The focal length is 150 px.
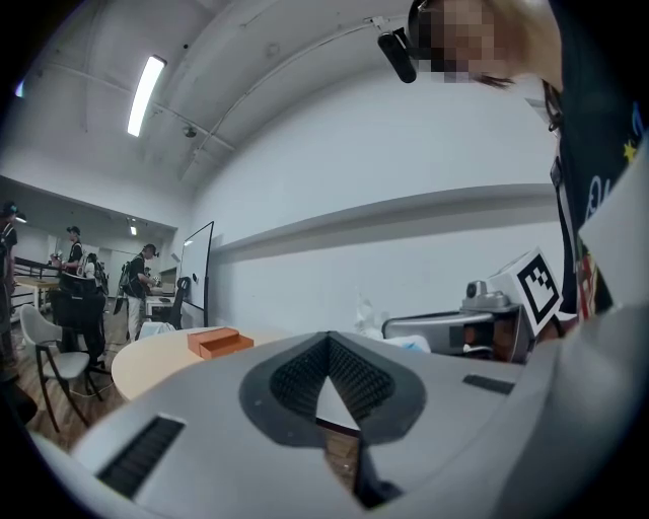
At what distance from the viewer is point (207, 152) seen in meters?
1.857

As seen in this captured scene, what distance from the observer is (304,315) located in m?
1.006

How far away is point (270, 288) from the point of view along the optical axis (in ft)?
3.990

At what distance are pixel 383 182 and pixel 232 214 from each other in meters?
1.495

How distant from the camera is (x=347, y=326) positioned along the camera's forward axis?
846 millimetres

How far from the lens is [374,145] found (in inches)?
30.32

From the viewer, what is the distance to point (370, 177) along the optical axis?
0.752 metres

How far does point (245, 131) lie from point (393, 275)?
2.619 meters

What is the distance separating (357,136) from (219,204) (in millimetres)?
1840

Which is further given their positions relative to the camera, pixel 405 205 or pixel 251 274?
pixel 251 274

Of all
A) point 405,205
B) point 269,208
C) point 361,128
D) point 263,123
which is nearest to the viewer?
point 405,205

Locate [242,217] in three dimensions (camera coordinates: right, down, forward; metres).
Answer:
(-0.783, -0.392, 1.328)

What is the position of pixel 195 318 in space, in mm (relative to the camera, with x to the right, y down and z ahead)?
(-2229, 1037, 2057)

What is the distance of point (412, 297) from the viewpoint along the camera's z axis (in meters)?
0.703

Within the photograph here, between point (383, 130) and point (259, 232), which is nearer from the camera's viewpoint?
point (383, 130)

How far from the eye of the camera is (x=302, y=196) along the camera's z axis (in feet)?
3.198

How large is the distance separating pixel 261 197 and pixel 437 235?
4.378 feet

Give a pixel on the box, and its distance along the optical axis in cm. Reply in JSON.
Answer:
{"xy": [214, 344], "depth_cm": 61.4}
